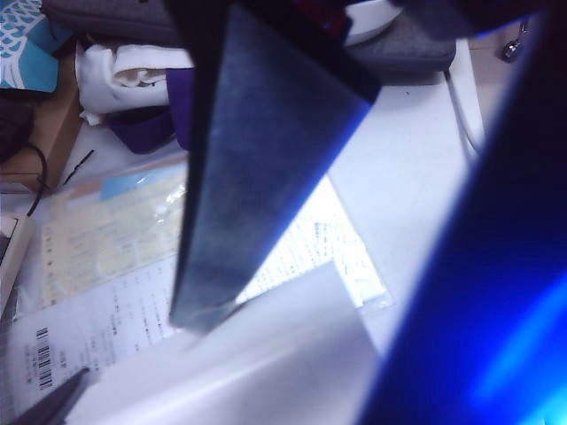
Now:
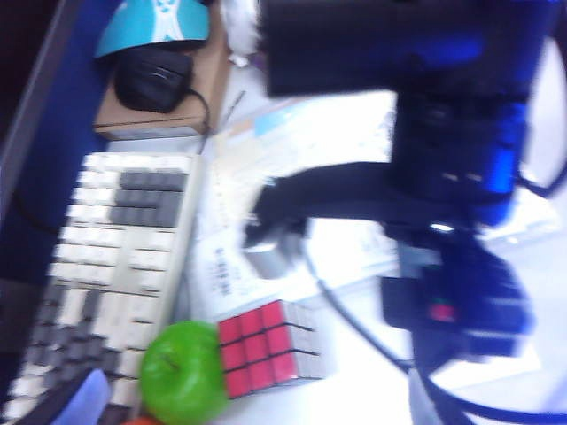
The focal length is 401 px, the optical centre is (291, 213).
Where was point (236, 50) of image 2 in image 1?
[87, 108]
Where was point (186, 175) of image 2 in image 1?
[7, 239]
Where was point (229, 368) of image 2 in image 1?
out of view
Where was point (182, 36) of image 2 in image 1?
[23, 85]
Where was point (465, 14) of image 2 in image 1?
moved
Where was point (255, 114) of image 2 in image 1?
[104, 176]
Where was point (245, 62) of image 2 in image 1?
[98, 121]
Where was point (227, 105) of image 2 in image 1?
[71, 163]
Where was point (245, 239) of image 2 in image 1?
moved
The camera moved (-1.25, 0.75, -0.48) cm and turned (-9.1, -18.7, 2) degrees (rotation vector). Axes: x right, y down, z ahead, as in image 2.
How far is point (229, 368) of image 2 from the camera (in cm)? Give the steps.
In image 1: out of view, so can't triangulate
Depth by eye ≈ 29.8 cm
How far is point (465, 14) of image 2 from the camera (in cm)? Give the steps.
In image 1: it moved, so can't triangulate
Depth by eye ≈ 12.9 cm
